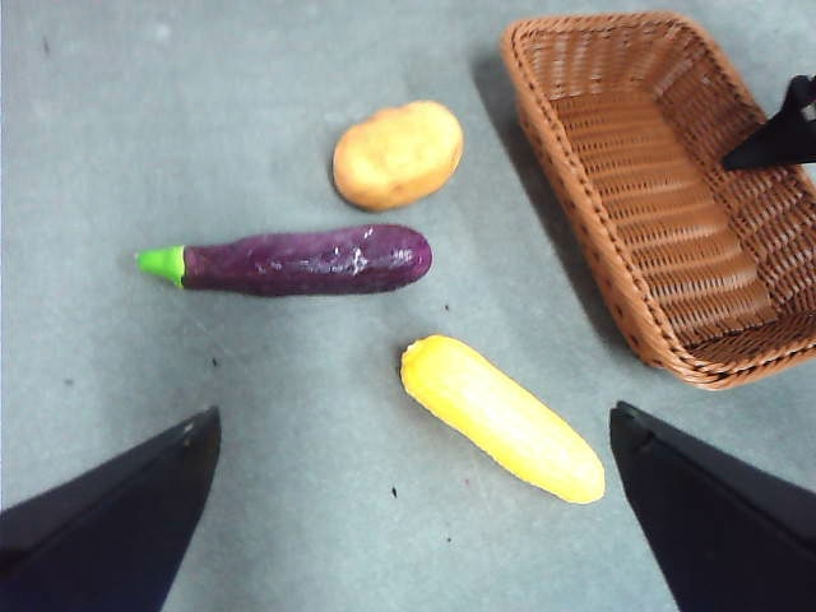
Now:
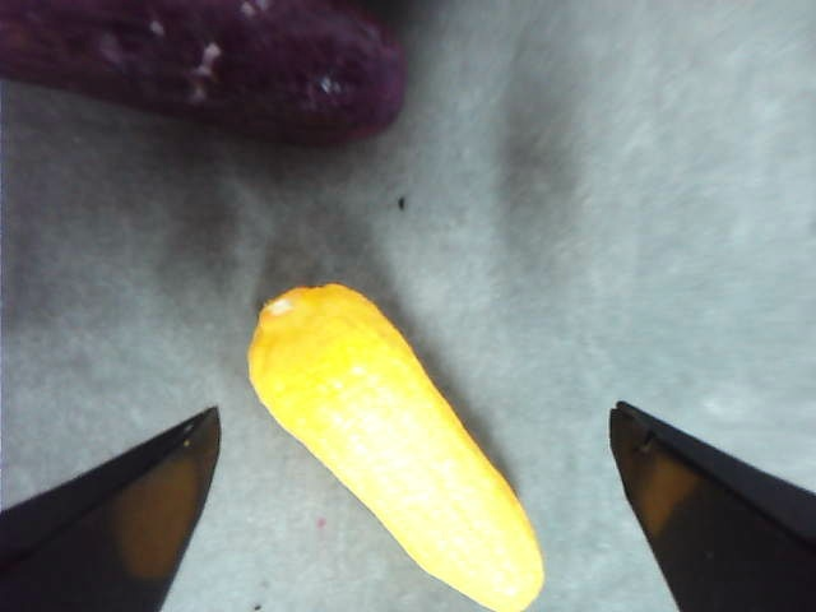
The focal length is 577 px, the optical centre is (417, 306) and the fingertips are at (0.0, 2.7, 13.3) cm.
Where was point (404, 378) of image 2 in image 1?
[490, 372]
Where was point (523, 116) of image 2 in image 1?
[488, 256]
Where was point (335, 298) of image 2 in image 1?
[435, 337]
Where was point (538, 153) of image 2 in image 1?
[502, 269]
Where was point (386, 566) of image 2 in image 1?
[515, 504]
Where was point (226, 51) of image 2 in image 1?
[363, 251]
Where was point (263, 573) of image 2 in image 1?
[445, 517]
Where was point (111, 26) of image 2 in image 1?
[321, 255]
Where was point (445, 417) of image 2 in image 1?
[520, 391]
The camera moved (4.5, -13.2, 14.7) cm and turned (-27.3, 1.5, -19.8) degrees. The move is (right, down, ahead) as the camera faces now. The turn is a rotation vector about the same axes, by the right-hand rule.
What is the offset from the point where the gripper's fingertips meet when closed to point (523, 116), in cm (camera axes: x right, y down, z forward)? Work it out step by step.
In image 1: (488, 256)
Lens distortion: small
With the camera's turn undone = (488, 256) rotated by (27.3, -1.5, 19.8) degrees = (551, -19)
Disparity in y = -19 - 116 = -135 px
Pixels from centre = -19 - 306 = -325 px
Depth = (focal length * move down - pixels from centre * move ahead) / disparity = (577 * (-13.2) - (-325) * 14.7) / (-135) = (-7616.4 - (-4777.5)) / (-135) = -2838.9 / (-135) = 21.0 cm
Right of the camera = (x - centre x) * depth / focal length = (523 - 417) * 21.0 / 577 = 3.9 cm
Down from the camera = (y - centre y) * depth / focal length = (116 - 306) * 21.0 / 577 = -6.9 cm
Offset = (right, down, depth) - fingertips = (3.9, -6.9, 21.0) - (0.0, 2.7, 13.3) = (3.9, -9.6, 7.7) cm
Between the fingers? no
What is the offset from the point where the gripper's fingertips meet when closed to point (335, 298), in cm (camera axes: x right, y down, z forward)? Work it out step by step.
In image 1: (435, 337)
Lens distortion: small
With the camera's turn undone = (435, 337) rotated by (27.3, -1.5, 19.8) degrees = (459, 55)
Disparity in y = 55 - 298 = -243 px
Pixels from centre = 55 - 306 = -251 px
Depth = (focal length * move down - pixels from centre * move ahead) / disparity = (577 * (-13.2) - (-251) * 14.7) / (-243) = (-7616.4 - (-3689.7)) / (-243) = -3926.7 / (-243) = 16.2 cm
Right of the camera = (x - centre x) * depth / focal length = (335 - 417) * 16.2 / 577 = -2.3 cm
Down from the camera = (y - centre y) * depth / focal length = (298 - 306) * 16.2 / 577 = -0.2 cm
Offset = (right, down, depth) - fingertips = (-2.3, -0.2, 16.2) - (0.0, 2.7, 13.3) = (-2.3, -2.9, 2.9) cm
Between the fingers? no
